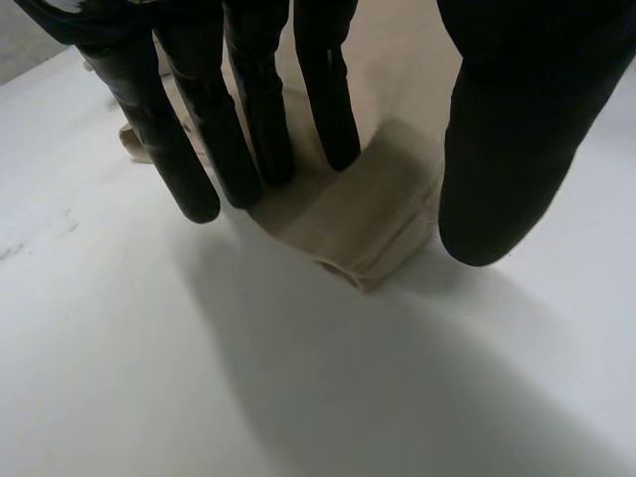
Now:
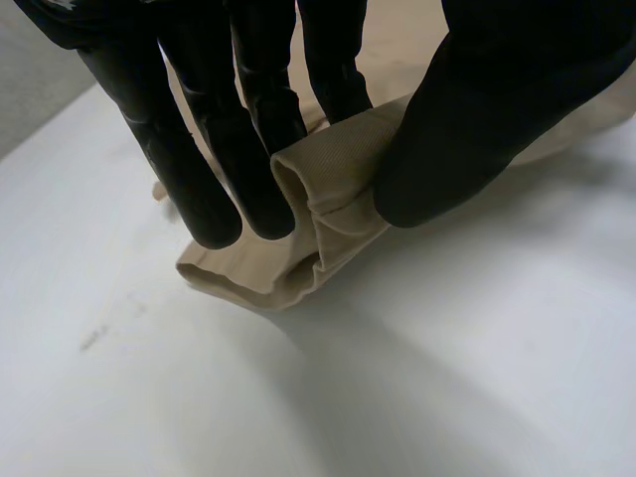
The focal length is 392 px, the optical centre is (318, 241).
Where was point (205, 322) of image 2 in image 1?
[138, 253]
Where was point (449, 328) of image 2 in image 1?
[534, 308]
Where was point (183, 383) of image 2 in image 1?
[78, 333]
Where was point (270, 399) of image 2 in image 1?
[189, 382]
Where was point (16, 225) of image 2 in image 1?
out of view
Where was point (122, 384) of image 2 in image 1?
[4, 322]
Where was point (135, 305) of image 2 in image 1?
[66, 224]
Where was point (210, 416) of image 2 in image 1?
[92, 392]
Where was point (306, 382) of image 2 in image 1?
[254, 362]
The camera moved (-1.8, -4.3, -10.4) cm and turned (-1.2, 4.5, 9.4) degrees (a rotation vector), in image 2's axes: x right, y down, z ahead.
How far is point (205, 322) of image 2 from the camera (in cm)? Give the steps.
Match in image 1: (138, 253)
Lens distortion: small
Without the rotation = (138, 253) rotated by (1.2, -4.5, -9.4) degrees = (104, 278)
Parallax in x = 104 - 205 = -101 px
Pixels from centre = 104 - 318 = -214 px
Depth = (focal length * move right - pixels from centre * move ahead) / parallax = (392 * (-1.8) - (-214) * (-10.4)) / (-101) = (-705.6 - 2225.6) / (-101) = -2931.2 / (-101) = 29.0 cm
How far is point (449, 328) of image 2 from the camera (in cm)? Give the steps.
Match in image 1: (534, 308)
Lens distortion: small
Without the rotation = (534, 308) rotated by (1.2, -4.5, -9.4) degrees = (502, 265)
Parallax in y = 265 - 328 = -63 px
Pixels from centre = 265 - 241 = 24 px
Depth = (focal length * move down - pixels from centre * move ahead) / parallax = (392 * (-4.3) - 24 * (-10.4)) / (-63) = (-1685.6 - (-249.6)) / (-63) = -1436 / (-63) = 22.8 cm
